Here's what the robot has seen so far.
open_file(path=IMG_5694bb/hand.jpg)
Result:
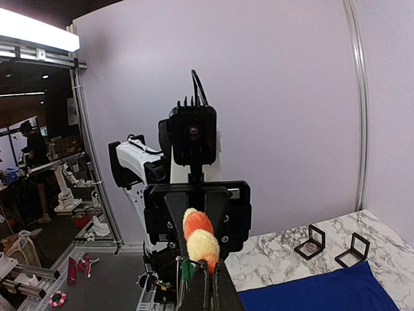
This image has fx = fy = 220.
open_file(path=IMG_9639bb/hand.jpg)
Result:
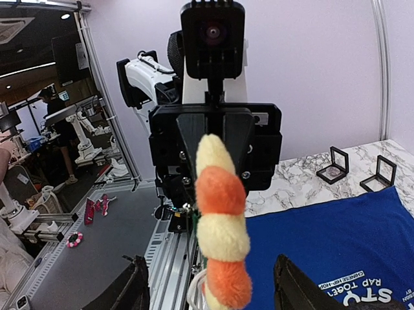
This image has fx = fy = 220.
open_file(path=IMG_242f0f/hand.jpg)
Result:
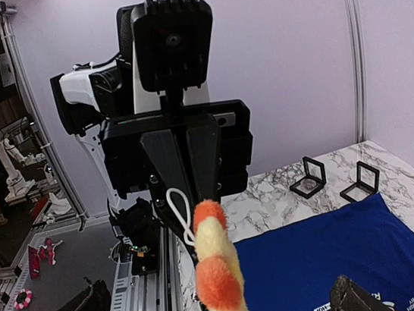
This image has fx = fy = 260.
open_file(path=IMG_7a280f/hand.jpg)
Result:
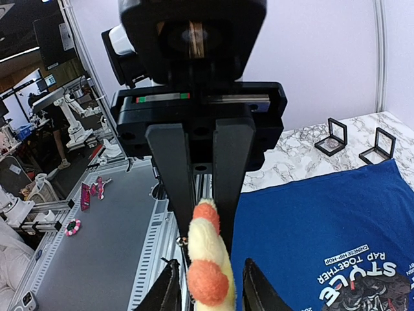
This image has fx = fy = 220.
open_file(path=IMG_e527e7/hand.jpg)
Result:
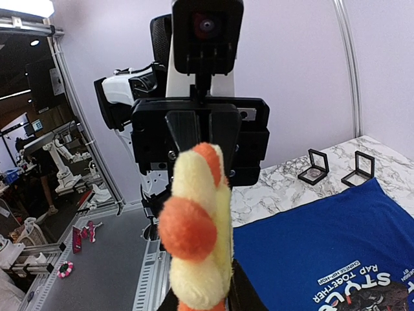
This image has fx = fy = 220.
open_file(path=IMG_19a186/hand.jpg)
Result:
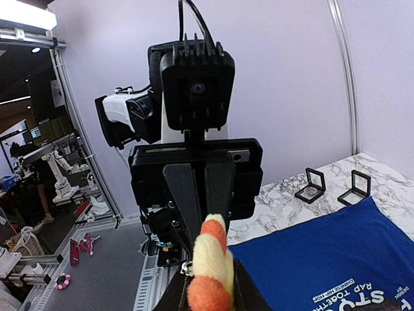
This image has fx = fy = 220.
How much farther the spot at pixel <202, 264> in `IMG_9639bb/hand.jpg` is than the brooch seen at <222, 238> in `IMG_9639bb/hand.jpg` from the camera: 40.3 cm.
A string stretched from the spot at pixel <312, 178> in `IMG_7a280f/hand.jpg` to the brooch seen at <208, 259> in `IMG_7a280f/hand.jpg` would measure 51.8 cm.
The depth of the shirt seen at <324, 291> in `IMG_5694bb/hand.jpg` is 44.1 cm.
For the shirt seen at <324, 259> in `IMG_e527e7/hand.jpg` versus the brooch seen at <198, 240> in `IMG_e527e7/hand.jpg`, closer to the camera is the brooch.
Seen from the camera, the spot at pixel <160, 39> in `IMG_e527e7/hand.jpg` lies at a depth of 19.3 cm.
